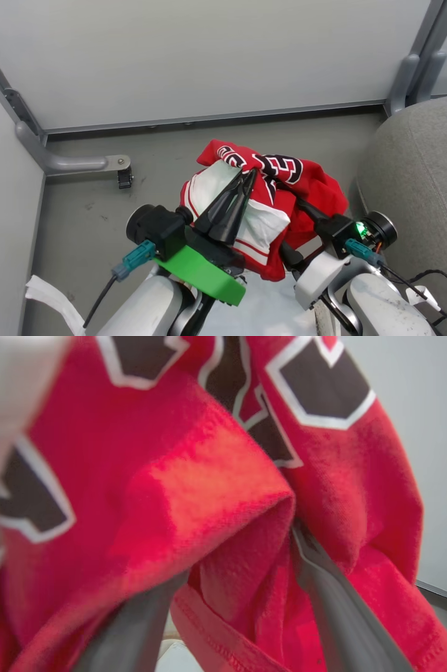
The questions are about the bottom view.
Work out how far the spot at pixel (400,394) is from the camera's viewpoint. Approximately 0.413 meters.
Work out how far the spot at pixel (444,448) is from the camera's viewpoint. Approximately 0.413 meters.
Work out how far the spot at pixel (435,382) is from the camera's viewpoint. Approximately 0.376 meters.
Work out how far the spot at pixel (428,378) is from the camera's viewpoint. Approximately 0.378 meters.
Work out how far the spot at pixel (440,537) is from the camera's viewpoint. Approximately 0.486 meters.
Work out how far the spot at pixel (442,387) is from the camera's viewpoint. Approximately 0.374 meters.
